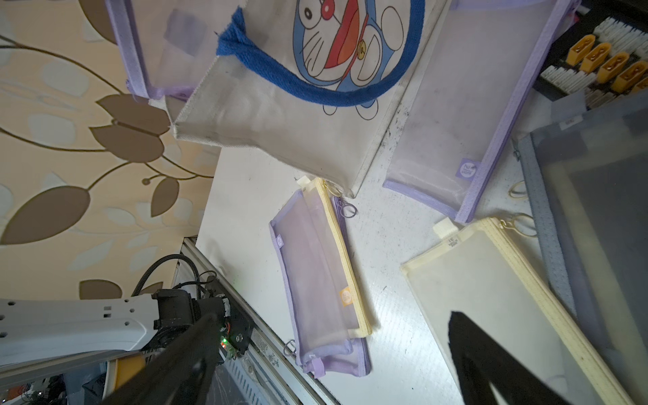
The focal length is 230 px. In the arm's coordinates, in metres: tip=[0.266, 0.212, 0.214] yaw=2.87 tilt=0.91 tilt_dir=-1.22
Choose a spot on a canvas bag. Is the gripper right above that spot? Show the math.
Canvas bag: pixel (266, 116)
Spot straight below the gripper: (440, 284)
Error right in the image ≈ -0.104 m
Error up in the image ≈ 0.149 m
Image right, in the arm's axes = (cos(yaw), sin(yaw)) = (cos(2.87), sin(2.87)) = (-0.963, 0.268)
Image up, in the arm's axes = (-sin(yaw), cos(yaw)) = (-0.268, -0.963)
Move = error right · image right + error up · image up = -0.104 · (-0.963, 0.268) + 0.149 · (-0.268, -0.963) = (0.060, -0.171) m
New position = tip + move = (0.266, 0.212) + (0.060, -0.171) = (0.326, 0.041) m
Distance to move = √(0.060² + (-0.171)²) = 0.181 m
Lined up (within 0.02 m)? 0.181 ≥ 0.02, so no
